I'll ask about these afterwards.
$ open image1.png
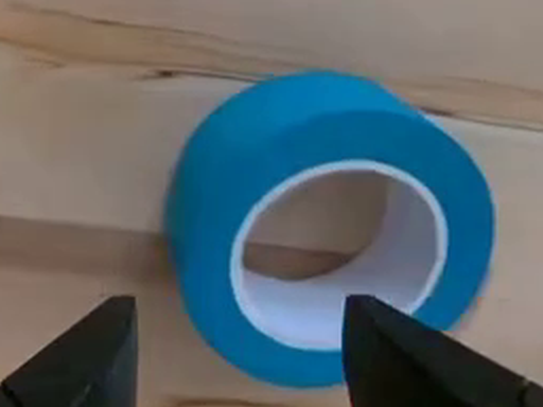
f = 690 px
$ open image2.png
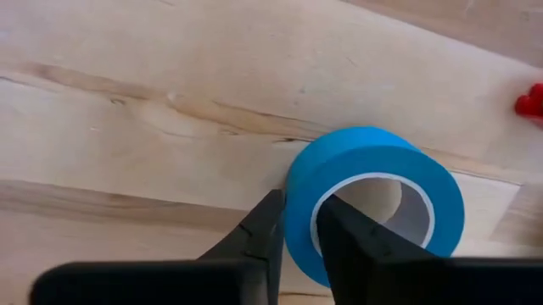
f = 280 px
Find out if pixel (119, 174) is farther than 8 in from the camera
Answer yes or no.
No.
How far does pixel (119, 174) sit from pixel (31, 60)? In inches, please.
1.9 in.
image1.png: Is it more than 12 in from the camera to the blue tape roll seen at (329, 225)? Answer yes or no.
No.
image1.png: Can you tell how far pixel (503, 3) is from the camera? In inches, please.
5.8 in.
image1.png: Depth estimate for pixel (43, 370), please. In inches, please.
3.0 in.
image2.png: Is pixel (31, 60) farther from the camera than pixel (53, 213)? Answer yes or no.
No.
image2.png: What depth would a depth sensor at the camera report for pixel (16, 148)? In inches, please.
4.0 in.
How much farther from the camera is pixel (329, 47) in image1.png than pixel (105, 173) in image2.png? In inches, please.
1.3 in.
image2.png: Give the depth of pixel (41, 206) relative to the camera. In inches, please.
4.3 in.
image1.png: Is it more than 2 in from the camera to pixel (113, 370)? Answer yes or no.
Yes.
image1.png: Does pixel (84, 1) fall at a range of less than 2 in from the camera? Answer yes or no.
No.
